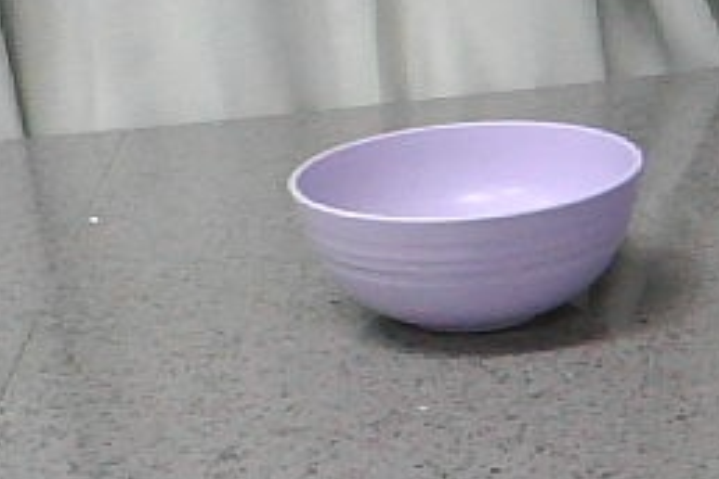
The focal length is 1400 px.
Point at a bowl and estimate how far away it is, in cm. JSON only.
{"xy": [464, 226], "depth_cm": 47.2}
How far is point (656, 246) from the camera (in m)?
0.610
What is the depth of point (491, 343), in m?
0.519
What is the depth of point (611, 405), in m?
0.463
